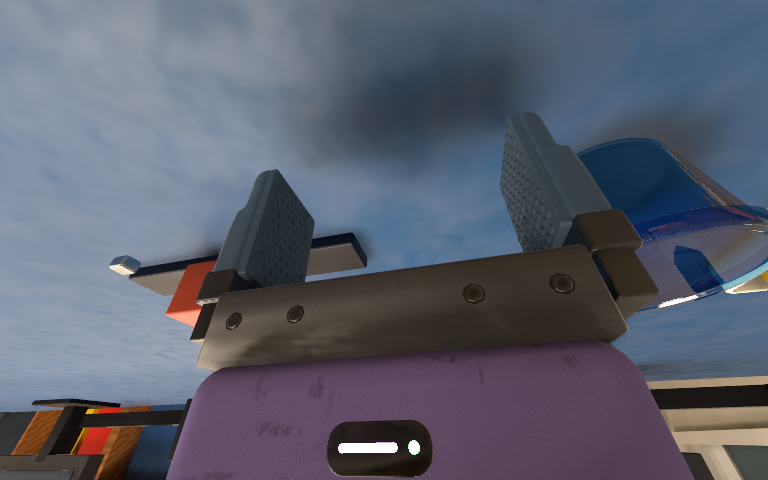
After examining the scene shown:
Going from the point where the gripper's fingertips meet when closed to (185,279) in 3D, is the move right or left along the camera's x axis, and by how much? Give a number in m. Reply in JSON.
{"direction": "left", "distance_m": 0.165}

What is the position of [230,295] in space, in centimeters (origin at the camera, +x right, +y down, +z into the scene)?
(-4.3, 1.6, 7.9)

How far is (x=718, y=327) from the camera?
0.43 metres

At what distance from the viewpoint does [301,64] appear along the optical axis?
0.408ft

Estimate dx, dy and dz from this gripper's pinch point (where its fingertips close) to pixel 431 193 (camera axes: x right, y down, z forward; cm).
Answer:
(2.8, -0.3, 6.2)

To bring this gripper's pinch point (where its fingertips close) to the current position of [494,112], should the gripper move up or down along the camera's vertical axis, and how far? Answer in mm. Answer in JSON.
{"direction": "up", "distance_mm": 37}

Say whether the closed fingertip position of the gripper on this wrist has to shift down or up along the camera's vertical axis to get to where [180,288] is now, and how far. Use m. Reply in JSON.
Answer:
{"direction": "down", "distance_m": 0.067}

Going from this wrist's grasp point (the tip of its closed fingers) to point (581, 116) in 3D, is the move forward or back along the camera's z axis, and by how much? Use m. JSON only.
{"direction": "forward", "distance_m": 0.018}

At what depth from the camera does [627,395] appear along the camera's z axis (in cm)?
4.5

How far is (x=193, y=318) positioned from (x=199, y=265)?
0.141 ft

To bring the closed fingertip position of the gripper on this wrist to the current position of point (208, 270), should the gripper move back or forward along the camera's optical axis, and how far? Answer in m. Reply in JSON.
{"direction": "forward", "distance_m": 0.099}

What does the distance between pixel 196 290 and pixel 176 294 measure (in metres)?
0.02

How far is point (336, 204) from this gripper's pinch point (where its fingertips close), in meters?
0.08

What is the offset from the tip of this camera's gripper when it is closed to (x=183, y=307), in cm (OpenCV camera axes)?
(-15.5, 7.9, 8.3)

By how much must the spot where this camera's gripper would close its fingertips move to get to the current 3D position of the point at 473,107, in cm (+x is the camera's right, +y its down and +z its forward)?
(4.1, -3.9, 1.3)

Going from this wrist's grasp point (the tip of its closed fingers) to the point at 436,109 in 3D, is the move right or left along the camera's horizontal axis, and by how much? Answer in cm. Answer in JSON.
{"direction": "right", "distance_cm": 2.2}

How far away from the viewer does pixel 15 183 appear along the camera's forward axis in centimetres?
17.9

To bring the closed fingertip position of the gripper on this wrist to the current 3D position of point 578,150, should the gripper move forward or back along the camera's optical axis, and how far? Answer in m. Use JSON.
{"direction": "forward", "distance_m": 0.035}

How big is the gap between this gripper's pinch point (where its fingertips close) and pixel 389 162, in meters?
0.04
